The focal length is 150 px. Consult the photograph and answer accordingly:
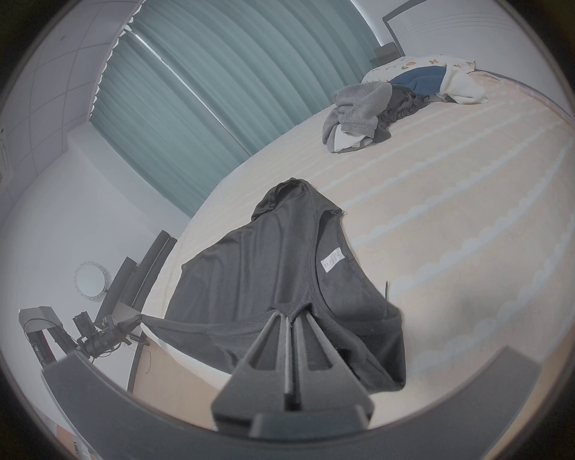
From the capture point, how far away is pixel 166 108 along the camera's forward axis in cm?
117.1

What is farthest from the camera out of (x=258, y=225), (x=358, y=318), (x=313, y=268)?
(x=258, y=225)

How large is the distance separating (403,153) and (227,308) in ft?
1.46

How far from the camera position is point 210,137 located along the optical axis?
1488 mm

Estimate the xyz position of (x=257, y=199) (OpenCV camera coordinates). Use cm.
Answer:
(-9.9, -10.0, 50.1)

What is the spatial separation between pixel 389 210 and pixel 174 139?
89.23 inches

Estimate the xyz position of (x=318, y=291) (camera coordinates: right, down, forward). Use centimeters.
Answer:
(3.8, 7.4, 17.9)

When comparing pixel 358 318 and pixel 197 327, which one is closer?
pixel 358 318

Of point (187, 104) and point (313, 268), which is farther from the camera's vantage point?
point (187, 104)

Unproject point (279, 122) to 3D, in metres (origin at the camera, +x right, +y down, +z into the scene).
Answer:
(-0.078, -1.075, 1.364)

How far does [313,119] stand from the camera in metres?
0.89

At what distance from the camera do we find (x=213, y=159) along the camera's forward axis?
1.69 metres

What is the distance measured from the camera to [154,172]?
177.2 cm

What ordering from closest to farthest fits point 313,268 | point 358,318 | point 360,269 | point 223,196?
point 358,318 → point 360,269 → point 313,268 → point 223,196

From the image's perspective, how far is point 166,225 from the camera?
6.702ft

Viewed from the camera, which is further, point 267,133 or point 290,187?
point 267,133

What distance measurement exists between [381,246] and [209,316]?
1.072 feet

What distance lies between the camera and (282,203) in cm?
36.7

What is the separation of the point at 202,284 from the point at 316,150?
0.53m

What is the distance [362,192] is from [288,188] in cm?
18.4

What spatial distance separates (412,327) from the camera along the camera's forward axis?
0.335 ft

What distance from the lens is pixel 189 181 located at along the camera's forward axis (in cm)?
192.6

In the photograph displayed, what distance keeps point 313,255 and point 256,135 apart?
1668mm
